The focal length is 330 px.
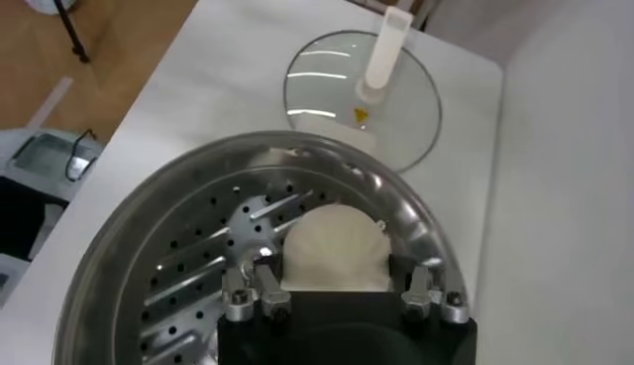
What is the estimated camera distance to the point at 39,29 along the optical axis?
4.413ft

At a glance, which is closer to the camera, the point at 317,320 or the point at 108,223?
the point at 317,320

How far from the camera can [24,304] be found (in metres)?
0.40

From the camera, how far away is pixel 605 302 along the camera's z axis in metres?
0.32

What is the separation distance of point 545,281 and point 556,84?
29.2 cm

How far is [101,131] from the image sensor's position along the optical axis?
1.24m

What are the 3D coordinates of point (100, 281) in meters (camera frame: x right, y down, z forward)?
(-0.166, 0.073, 0.243)

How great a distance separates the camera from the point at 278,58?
1.899 ft

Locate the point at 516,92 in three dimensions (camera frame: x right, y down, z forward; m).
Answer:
(0.351, -0.163, 0.576)

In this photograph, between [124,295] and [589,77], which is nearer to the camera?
[124,295]

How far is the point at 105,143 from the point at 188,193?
1.17m

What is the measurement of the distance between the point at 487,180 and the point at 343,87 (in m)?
0.30

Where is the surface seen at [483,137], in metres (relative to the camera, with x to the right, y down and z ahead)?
(0.295, -0.084, 0.583)

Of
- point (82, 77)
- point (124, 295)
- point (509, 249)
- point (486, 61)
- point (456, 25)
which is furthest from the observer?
point (82, 77)

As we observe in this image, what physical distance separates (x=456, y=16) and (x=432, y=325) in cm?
111.5

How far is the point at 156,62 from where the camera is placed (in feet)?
4.55

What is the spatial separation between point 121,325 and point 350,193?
24.2 centimetres

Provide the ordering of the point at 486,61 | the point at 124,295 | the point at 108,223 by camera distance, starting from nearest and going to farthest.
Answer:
the point at 108,223
the point at 124,295
the point at 486,61

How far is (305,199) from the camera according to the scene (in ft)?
1.12

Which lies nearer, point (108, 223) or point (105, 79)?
point (108, 223)

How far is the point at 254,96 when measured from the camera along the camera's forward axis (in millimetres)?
545

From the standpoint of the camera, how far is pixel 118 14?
4.699ft

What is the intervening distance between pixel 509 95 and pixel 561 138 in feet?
0.61
